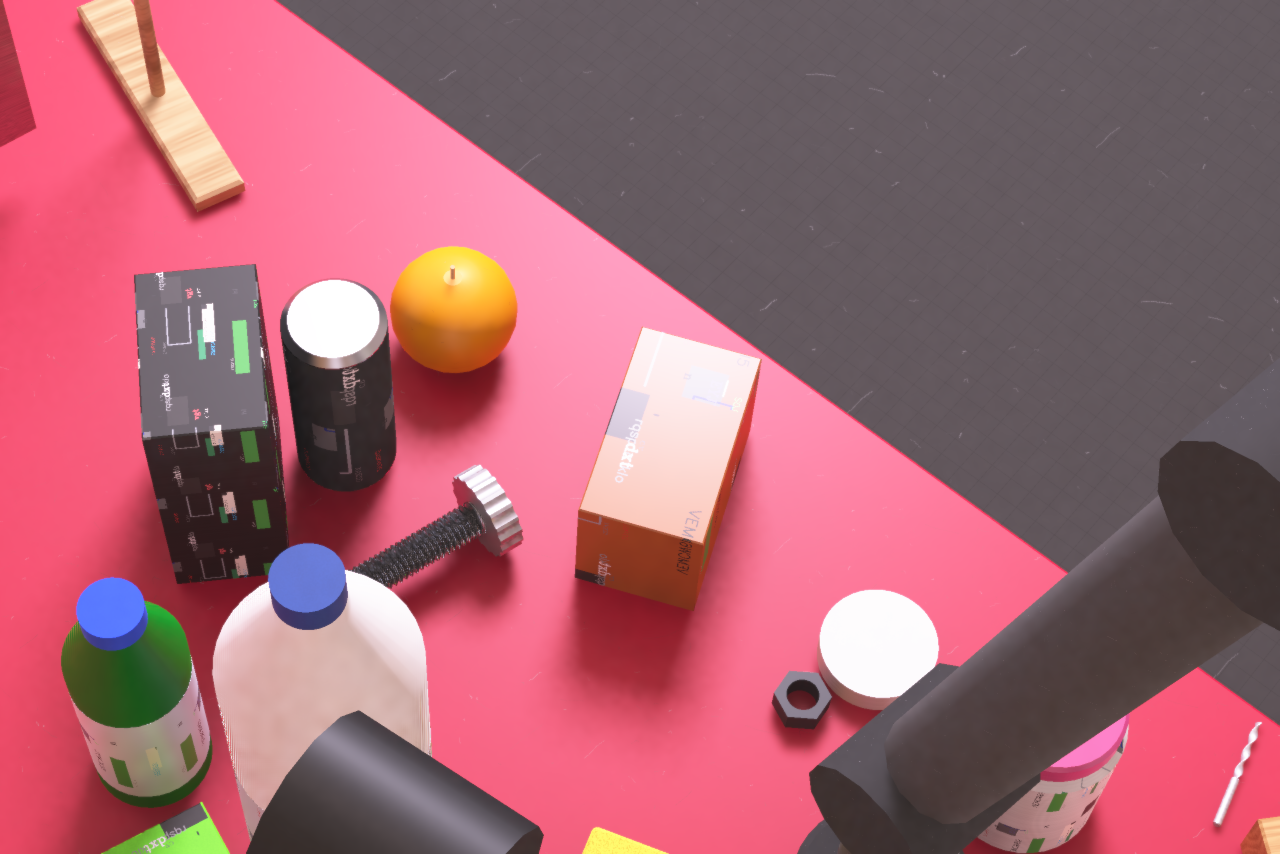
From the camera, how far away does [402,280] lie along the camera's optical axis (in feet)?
4.525

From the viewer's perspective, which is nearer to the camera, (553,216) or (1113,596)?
(1113,596)

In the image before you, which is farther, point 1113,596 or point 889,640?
point 889,640

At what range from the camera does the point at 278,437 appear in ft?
4.429

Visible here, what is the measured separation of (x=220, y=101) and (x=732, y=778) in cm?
50.7

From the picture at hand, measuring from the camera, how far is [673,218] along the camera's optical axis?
221.1 centimetres

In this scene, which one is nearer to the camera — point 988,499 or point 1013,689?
point 1013,689

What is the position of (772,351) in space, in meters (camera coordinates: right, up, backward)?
(0.110, 0.063, -2.148)

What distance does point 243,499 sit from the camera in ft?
4.172

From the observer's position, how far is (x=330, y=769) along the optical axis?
28.32 inches

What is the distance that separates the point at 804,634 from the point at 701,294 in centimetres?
86.0

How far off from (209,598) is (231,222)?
0.236 meters

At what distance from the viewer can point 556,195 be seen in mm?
2217

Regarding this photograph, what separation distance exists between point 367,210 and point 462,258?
0.363 ft

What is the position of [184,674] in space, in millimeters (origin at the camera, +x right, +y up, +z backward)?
(-211, -114, -1192)

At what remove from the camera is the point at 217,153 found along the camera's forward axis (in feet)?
4.803

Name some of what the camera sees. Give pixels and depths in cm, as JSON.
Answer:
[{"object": "can", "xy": [340, 383], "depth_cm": 127.1}]

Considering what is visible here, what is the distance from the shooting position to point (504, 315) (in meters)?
1.377
